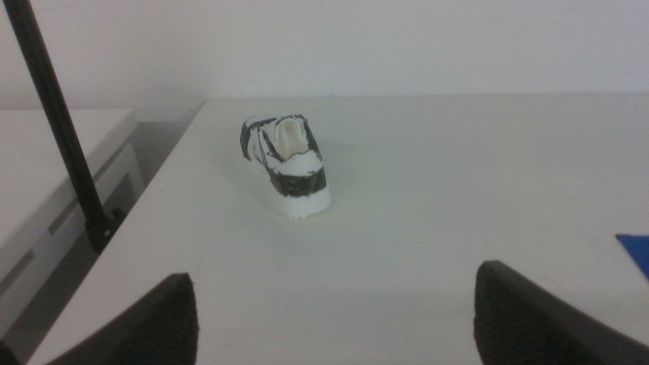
camera depth of the surface at 539,127 (centimetres): 54.9
the surface at 442,274 depth from viewpoint (centimetres): 34.0
real distance the surface at 93,81 to the surface at 45,104 (centimetres): 23.3
sensor-to-surface at 466,303 distance (centimetres): 31.6
spatial distance the surface at 304,83 to the surface at 179,196 (centimetres): 26.2
the surface at 179,196 camera depth (centimetres): 44.5
depth of the surface at 93,81 (centimetres): 64.4
the surface at 304,83 depth (centimetres): 62.9
